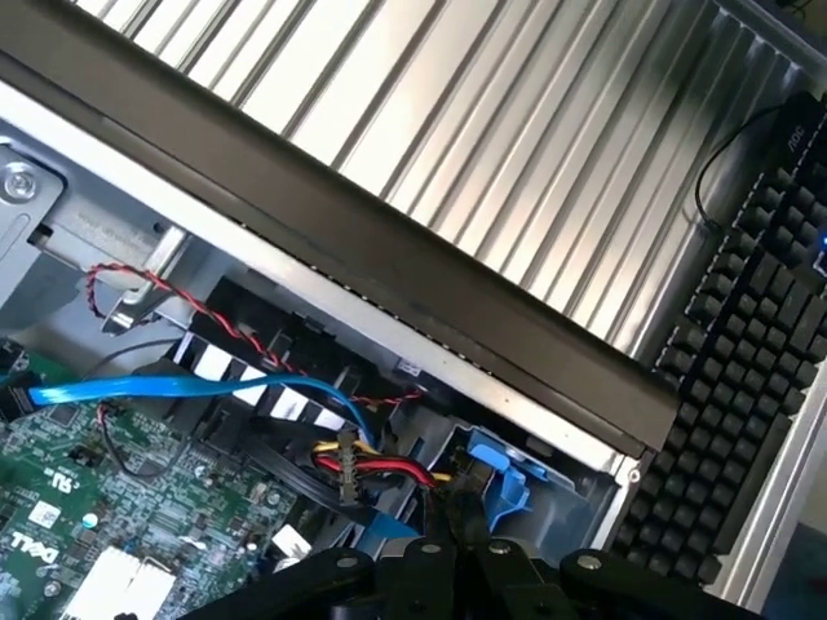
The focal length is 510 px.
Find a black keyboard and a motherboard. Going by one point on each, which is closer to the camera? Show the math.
Black keyboard: pixel (744, 348), depth ≈ 37.3 cm
Motherboard: pixel (194, 526), depth ≈ 30.6 cm
Comparison: 30.6 < 37.3
Closer: motherboard
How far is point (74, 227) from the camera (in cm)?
22.8
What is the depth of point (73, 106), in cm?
16.8
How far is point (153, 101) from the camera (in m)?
0.173
